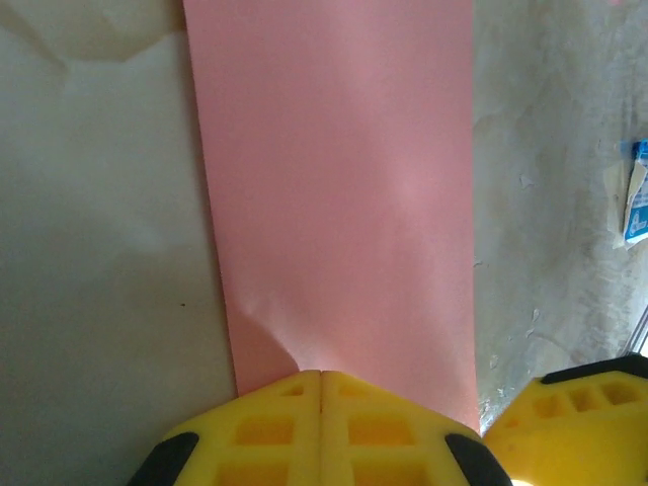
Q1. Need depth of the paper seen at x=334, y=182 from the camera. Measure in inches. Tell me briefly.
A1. 3.7 inches or so.

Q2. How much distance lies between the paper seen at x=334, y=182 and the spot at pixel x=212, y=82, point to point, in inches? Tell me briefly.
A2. Approximately 1.4 inches.

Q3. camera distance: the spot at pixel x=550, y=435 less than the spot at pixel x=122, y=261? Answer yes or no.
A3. No.

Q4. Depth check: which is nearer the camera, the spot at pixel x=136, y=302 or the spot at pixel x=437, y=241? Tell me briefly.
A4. Pretty sure it's the spot at pixel x=136, y=302.

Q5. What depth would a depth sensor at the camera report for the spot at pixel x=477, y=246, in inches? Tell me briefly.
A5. Maybe 5.8 inches.

